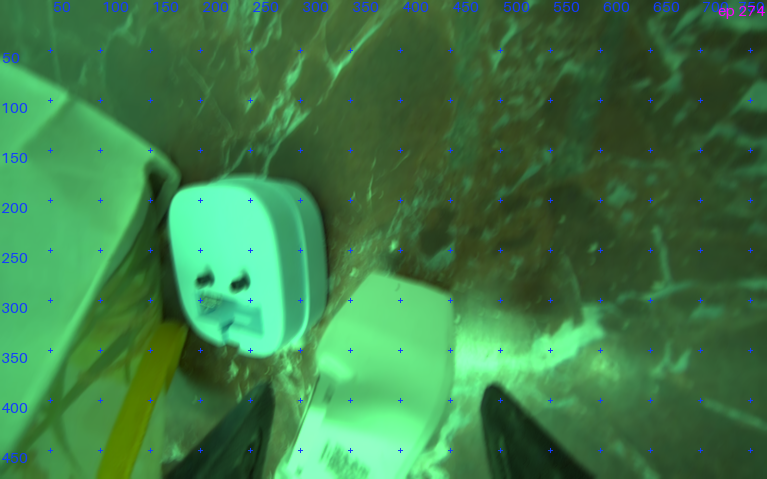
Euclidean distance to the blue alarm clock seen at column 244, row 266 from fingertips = 8.8 cm
